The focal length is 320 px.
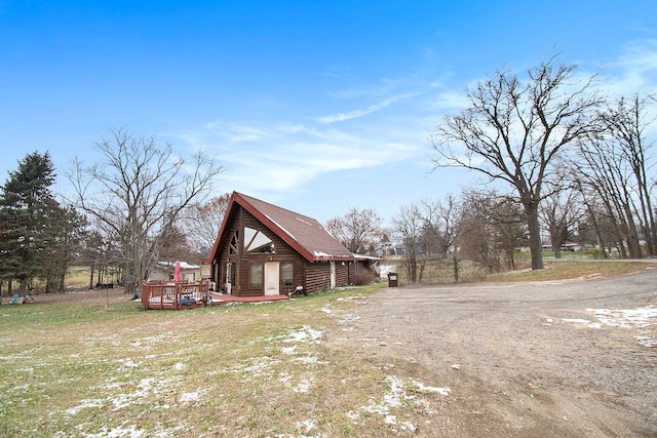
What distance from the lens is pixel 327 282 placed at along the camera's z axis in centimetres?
2016

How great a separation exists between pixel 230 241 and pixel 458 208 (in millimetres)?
32021

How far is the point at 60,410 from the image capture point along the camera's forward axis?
12.9 feet

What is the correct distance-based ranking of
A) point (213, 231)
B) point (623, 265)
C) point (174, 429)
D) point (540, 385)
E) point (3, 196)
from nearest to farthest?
point (174, 429) < point (540, 385) < point (623, 265) < point (3, 196) < point (213, 231)

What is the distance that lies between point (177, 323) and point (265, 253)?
24.4 ft

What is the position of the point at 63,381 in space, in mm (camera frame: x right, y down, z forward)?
(-4160, 2543, 5035)

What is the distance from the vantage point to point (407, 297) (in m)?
13.0

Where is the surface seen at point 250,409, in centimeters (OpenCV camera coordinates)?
(-89, 219, 369)

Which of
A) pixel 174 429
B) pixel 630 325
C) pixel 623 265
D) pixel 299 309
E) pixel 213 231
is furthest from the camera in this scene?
pixel 213 231

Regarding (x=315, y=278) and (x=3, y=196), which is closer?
(x=315, y=278)

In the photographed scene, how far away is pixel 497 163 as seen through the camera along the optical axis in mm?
20375

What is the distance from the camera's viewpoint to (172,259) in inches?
1206

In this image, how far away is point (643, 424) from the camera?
10.1 feet

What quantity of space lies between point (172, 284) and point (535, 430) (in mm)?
15751

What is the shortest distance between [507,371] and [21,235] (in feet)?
104

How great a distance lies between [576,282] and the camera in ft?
43.9

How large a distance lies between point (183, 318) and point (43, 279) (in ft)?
80.4

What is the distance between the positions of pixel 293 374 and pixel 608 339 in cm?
545

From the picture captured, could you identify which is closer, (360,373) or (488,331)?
(360,373)

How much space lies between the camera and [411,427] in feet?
10.5

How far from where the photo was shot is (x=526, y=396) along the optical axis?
3748mm

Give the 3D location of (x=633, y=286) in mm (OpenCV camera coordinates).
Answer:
(9895, 2195, 10406)
